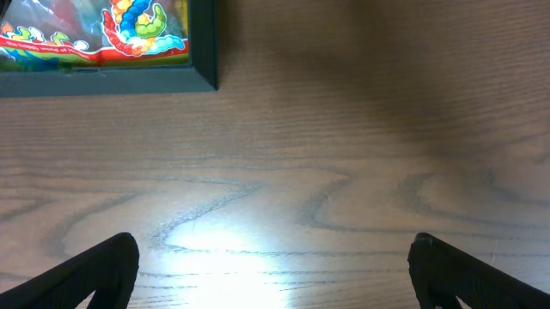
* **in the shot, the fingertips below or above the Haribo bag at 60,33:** below
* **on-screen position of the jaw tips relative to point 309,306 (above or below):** above
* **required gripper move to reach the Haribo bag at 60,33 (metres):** 0.135 to the left, then 0.067 up, then 0.118 forward
